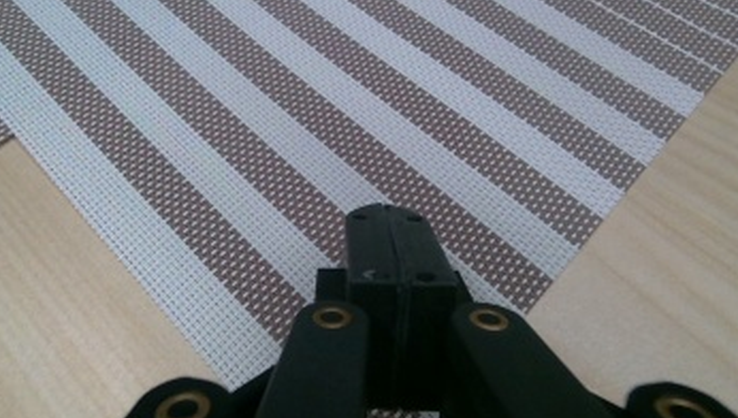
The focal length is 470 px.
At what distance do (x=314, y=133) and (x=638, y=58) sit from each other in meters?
0.10

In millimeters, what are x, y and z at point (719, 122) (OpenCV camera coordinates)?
(101, -25, 141)

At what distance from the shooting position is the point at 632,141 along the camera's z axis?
13.6cm

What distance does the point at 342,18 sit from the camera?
151 millimetres

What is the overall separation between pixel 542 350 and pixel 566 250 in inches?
2.55

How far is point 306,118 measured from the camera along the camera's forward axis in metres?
0.13

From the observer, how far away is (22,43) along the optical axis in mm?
140

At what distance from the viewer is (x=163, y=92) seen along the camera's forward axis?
0.445 ft

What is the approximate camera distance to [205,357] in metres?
0.11

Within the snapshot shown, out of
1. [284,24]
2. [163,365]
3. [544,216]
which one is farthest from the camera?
[284,24]

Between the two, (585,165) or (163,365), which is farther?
(585,165)

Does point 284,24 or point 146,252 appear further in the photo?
point 284,24

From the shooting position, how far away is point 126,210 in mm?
120

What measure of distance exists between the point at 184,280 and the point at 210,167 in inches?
1.27

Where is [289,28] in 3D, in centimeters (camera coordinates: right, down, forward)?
(-2.6, -5.8, 14.8)

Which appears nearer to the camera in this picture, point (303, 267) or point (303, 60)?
point (303, 267)

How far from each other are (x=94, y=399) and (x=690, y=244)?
15.0 centimetres

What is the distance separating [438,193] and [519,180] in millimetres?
23

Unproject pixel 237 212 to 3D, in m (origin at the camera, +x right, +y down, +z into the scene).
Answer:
(-0.035, 0.001, 0.121)

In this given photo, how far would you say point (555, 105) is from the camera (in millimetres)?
141

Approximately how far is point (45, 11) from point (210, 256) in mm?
107

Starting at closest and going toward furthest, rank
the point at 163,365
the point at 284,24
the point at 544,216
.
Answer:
the point at 163,365, the point at 544,216, the point at 284,24

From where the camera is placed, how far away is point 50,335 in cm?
10.5
